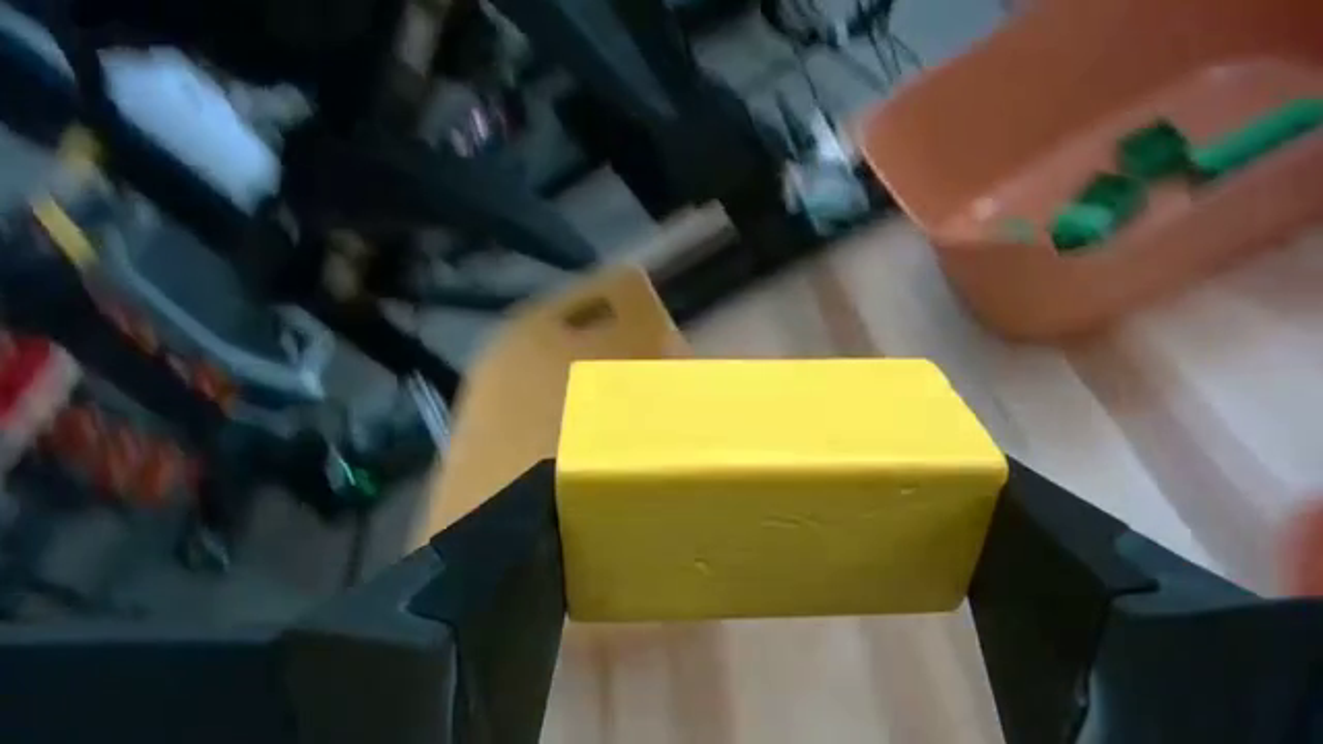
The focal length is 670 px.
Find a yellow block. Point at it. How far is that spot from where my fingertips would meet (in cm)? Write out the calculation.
Where the fingertips would meet: pixel (735, 490), depth ≈ 10.9 cm
Yellow block: pixel (778, 486), depth ≈ 8.9 cm
Forward = object depth - fingertip depth = 8.9 - 10.9 = -2.0 cm
Right of the fingertips ≈ 0.4 cm
Down from the fingertips ≈ -0.4 cm
Total distance = sqrt(forward^2 + right^2 + down^2) = sqrt((-2.0)^2 + 0.4^2 + (-0.4)^2) = 2.1 cm
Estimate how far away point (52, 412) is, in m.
2.035
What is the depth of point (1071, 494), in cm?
8.4
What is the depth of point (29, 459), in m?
2.056
